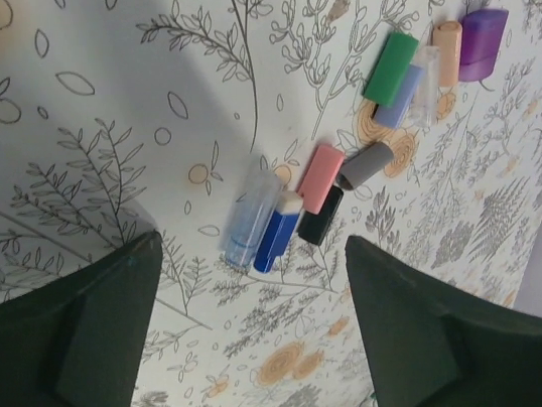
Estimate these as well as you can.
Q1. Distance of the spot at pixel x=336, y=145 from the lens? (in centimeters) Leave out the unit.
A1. 18.7

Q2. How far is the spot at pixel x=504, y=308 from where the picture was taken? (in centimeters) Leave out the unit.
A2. 8.3

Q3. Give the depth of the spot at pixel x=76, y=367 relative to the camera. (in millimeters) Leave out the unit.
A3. 81

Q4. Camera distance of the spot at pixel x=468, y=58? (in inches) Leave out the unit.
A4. 7.9

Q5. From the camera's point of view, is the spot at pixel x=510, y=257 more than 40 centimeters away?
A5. yep

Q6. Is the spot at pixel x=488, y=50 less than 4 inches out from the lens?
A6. nope

